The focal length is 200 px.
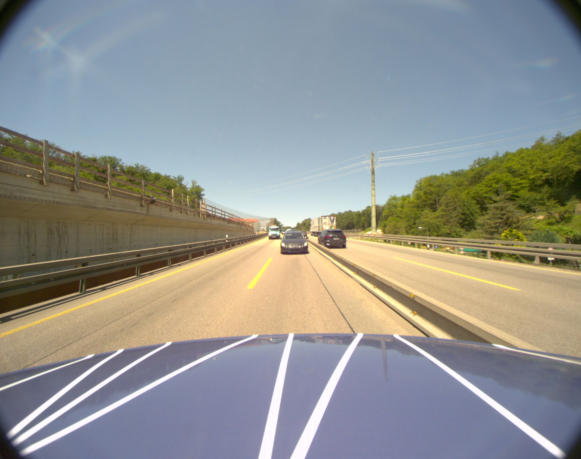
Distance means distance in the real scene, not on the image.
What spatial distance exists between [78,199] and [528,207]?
88.4 m

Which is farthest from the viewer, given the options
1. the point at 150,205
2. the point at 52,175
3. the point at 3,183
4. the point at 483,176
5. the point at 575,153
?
the point at 483,176

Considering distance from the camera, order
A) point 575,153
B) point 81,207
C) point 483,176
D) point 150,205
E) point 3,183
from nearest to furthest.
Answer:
point 3,183 < point 81,207 < point 150,205 < point 575,153 < point 483,176

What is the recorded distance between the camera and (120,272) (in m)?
6.44

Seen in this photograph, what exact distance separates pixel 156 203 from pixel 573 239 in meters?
55.8

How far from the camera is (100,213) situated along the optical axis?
399 inches

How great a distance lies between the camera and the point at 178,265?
11345 millimetres

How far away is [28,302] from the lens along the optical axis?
4952 mm

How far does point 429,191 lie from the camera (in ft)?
243

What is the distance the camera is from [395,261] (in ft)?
33.0

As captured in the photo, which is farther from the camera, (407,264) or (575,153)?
(575,153)

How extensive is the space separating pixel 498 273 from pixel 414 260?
130 inches

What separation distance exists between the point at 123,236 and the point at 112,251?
1181mm

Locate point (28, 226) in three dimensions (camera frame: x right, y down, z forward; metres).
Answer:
(-10.41, -0.20, 8.08)

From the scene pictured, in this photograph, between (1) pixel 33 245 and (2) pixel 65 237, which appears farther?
(2) pixel 65 237

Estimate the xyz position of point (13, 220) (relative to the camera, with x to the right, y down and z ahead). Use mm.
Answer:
(-10324, -419, 7580)

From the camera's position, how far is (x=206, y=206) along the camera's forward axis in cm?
2291

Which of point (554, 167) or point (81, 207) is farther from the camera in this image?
point (554, 167)

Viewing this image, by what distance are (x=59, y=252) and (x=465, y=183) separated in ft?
305

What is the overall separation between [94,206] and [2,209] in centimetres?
297

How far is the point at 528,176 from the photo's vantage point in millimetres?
62021

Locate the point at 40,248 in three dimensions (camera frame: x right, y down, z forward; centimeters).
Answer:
(-1046, 71, 850)

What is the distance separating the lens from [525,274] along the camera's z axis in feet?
23.0
